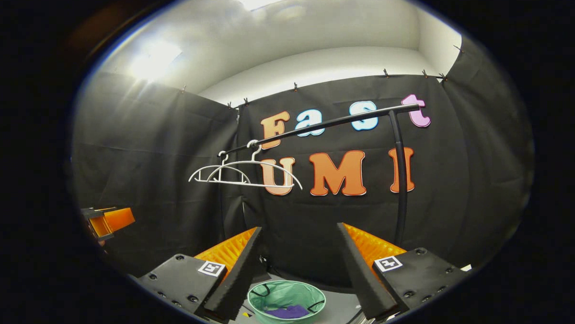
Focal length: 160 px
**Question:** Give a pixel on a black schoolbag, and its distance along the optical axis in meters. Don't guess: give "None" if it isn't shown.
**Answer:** None

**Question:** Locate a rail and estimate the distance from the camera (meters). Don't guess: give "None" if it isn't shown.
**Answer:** column 323, row 125, 0.38m

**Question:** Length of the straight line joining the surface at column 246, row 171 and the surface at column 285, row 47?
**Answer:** 2.15m

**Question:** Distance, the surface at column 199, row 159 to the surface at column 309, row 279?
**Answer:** 1.48m

